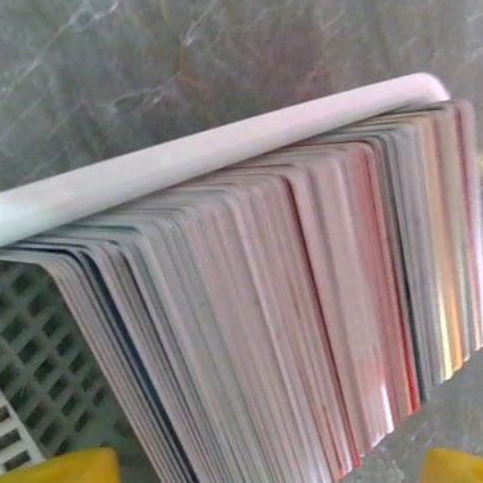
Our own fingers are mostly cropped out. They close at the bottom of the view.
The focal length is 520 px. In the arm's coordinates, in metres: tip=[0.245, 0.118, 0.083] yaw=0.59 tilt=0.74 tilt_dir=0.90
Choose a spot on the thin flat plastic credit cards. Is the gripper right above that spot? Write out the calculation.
Thin flat plastic credit cards: pixel (292, 337)
Going straight down, the gripper lands at: (220, 437)
Error right in the image ≈ 0.021 m
Error up in the image ≈ 0.016 m
Image right, in the arm's axes = (cos(yaw), sin(yaw)) = (cos(0.59), sin(0.59)) = (0.831, 0.556)
Image up, in the arm's axes = (-sin(yaw), cos(yaw)) = (-0.556, 0.831)
Move = error right × image right + error up × image up = 0.021 × (0.831, 0.556) + 0.016 × (-0.556, 0.831) = (0.009, 0.025) m
New position = tip + move = (0.245, 0.118) + (0.009, 0.025) = (0.254, 0.143) m
Distance to move = √(0.009² + 0.025²) = 0.027 m
Lined up (within 0.02 m)? 0.027 ≥ 0.02, so no
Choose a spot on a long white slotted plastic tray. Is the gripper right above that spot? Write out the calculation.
Long white slotted plastic tray: pixel (147, 163)
Going straight down, the gripper lands at: (220, 437)
Error right in the image ≈ -0.004 m
Error up in the image ≈ 0.055 m
Image right, in the arm's axes = (cos(yaw), sin(yaw)) = (cos(0.59), sin(0.59)) = (0.831, 0.556)
Image up, in the arm's axes = (-sin(yaw), cos(yaw)) = (-0.556, 0.831)
Move = error right × image right + error up × image up = -0.004 × (0.831, 0.556) + 0.055 × (-0.556, 0.831) = (-0.034, 0.043) m
New position = tip + move = (0.245, 0.118) + (-0.034, 0.043) = (0.211, 0.161) m
Distance to move = √((-0.034)² + 0.043²) = 0.055 m
Lined up (within 0.02 m)? 0.055 ≥ 0.02, so no
